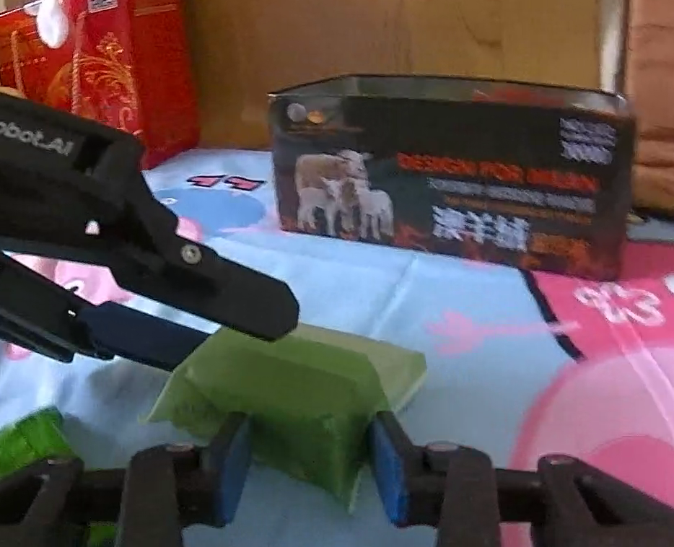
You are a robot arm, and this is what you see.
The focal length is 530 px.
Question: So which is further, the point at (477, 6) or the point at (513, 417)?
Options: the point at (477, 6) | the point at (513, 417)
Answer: the point at (477, 6)

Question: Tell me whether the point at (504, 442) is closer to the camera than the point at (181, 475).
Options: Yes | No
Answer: No

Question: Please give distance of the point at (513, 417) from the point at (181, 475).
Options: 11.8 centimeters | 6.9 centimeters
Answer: 11.8 centimeters

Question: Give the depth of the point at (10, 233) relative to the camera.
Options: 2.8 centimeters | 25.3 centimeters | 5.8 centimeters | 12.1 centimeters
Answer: 12.1 centimeters

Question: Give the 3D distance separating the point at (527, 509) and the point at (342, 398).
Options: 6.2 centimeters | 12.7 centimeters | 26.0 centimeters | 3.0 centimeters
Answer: 6.2 centimeters

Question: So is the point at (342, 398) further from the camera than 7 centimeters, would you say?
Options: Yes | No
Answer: Yes

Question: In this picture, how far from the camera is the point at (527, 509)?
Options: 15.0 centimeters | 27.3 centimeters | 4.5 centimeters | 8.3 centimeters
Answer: 8.3 centimeters

